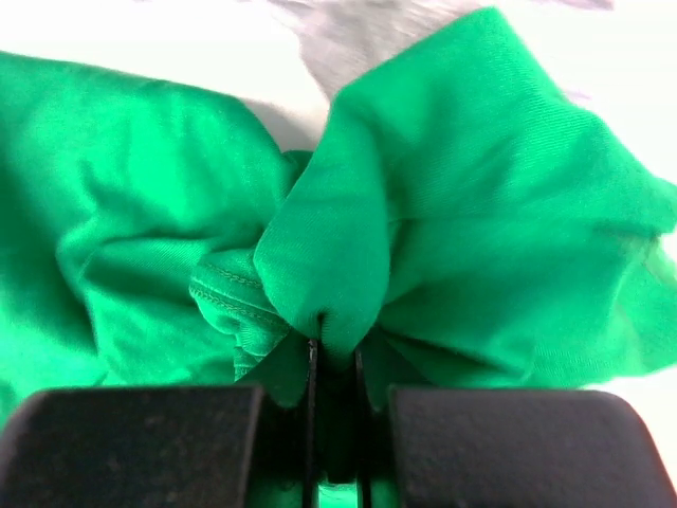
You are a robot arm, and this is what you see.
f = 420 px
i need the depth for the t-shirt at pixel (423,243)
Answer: ~13.5 cm.
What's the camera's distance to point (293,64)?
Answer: ~15.7 cm.
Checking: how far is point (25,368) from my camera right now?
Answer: ~15.5 cm.
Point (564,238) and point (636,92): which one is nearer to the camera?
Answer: Point (564,238).
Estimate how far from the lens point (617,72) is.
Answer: ~15.9 cm.
